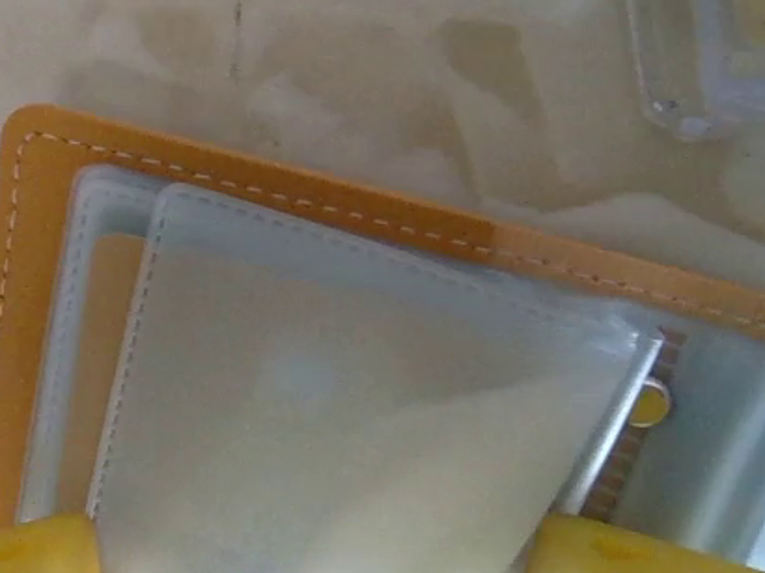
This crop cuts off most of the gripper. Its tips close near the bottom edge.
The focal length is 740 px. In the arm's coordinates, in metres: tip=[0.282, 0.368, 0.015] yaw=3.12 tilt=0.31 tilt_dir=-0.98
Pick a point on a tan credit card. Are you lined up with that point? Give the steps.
Tan credit card: pixel (114, 264)
Where the gripper would land: (309, 550)
Offset right in the picture ≈ -0.021 m
Offset up in the picture ≈ 0.038 m
Picture right, in the arm's axes = (cos(yaw), sin(yaw)) = (cos(3.12), sin(3.12)) = (-1.000, 0.022)
Picture up, in the arm's axes = (-sin(yaw), cos(yaw)) = (-0.022, -1.000)
Move = offset right * picture right + offset up * picture up = -0.021 * (-1.000, 0.022) + 0.038 * (-0.022, -1.000) = (0.020, -0.038) m
Goal = tip + move = (0.282, 0.368) + (0.020, -0.038) = (0.302, 0.330) m
Length of the move = sqrt(0.020^2 + (-0.038)^2) = 0.043 m
Lined up (within 0.02 m)? 0.043 >= 0.02, so no
